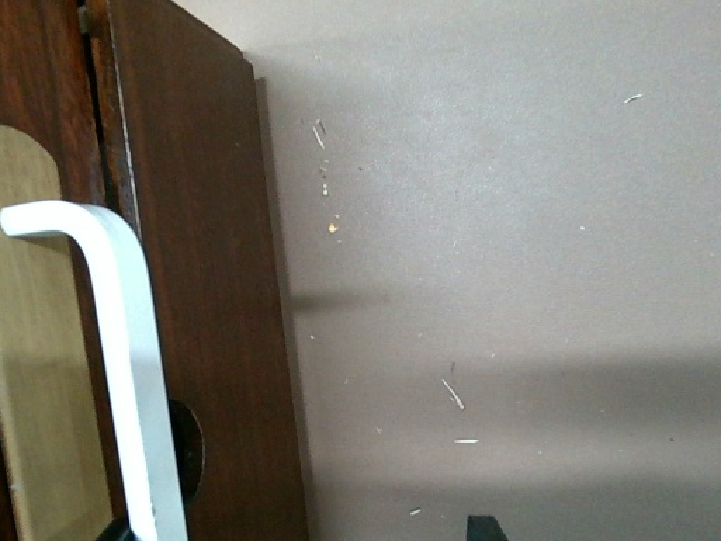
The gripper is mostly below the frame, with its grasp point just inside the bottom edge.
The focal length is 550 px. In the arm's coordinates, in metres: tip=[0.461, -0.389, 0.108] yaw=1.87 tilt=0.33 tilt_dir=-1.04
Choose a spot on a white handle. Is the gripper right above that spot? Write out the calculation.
White handle: at (120, 361)
Where the gripper would land: (394, 411)
Error right in the image ≈ -0.032 m
Error up in the image ≈ 0.058 m
Image right, in the arm's axes = (cos(yaw), sin(yaw)) = (cos(1.87), sin(1.87)) = (-0.295, 0.956)
Image up, in the arm's axes = (-sin(yaw), cos(yaw)) = (-0.956, -0.295)
Move = error right · image right + error up · image up = -0.032 · (-0.295, 0.956) + 0.058 · (-0.956, -0.295) = (-0.046, -0.048) m
Goal = tip + move = (0.461, -0.389) + (-0.046, -0.048) = (0.415, -0.437) m
Distance to move = √((-0.046)² + (-0.048)²) = 0.066 m
Lined up (within 0.02 m)? 0.066 ≥ 0.02, so no
